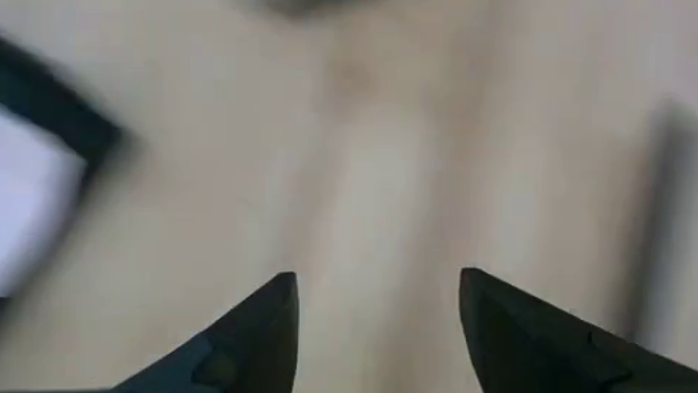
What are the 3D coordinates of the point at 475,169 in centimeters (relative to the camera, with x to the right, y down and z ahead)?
(5.1, -1.1, 19.1)

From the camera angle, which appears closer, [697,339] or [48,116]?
[697,339]

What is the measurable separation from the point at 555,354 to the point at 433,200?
0.121m

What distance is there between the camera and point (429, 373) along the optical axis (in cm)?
16.8

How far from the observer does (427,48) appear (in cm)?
20.8

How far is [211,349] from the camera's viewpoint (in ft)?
0.220

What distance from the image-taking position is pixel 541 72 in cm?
20.2

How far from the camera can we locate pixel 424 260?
0.592 ft

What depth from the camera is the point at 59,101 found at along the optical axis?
0.200 metres

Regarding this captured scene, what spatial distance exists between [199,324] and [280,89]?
104 mm

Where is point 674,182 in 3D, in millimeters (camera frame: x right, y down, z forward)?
(128, -5, 187)

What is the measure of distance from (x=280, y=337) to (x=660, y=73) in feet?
0.661

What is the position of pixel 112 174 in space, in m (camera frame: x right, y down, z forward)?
(-0.101, -0.009, 0.194)

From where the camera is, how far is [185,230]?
18.6cm

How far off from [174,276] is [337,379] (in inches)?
2.96

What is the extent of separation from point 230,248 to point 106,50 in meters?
0.114

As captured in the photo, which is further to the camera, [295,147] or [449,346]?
[295,147]

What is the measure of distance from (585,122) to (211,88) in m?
0.160

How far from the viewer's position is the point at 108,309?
17.8 cm

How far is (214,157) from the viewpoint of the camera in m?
0.195
